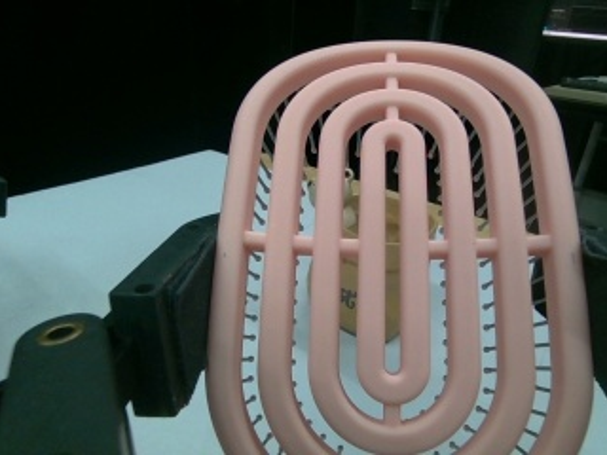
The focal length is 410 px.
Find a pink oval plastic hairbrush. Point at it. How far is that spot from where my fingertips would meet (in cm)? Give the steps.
Where the fingertips would meet: at (384, 251), depth ≈ 11.2 cm
Pink oval plastic hairbrush: at (431, 97), depth ≈ 8.4 cm
Forward = object depth - fingertip depth = 8.4 - 11.2 = -2.8 cm
Right of the fingertips ≈ 0.7 cm
Down from the fingertips ≈ -3.3 cm
Straight-line distance = sqrt(forward^2 + right^2 + down^2) = sqrt((-2.8)^2 + 0.7^2 + (-3.3)^2) = 4.4 cm
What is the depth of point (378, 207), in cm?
7.8
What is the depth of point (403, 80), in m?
0.089
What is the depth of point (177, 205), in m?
0.440
